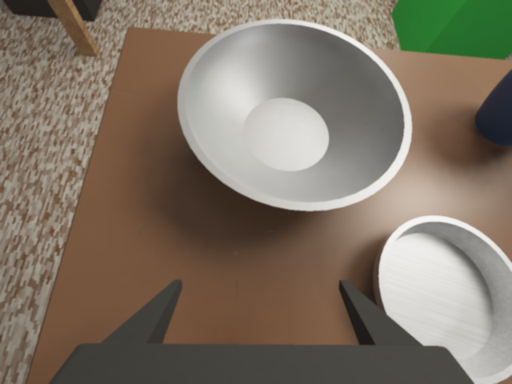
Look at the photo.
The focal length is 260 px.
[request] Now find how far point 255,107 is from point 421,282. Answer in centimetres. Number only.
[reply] 14.8
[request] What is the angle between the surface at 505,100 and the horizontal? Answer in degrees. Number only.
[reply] 80
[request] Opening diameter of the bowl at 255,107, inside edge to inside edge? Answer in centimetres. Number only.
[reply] 12.3
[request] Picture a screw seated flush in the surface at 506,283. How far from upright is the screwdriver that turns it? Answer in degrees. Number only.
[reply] 77
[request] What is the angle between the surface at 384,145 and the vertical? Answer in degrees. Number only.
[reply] 40
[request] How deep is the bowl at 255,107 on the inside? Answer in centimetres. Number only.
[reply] 3.2
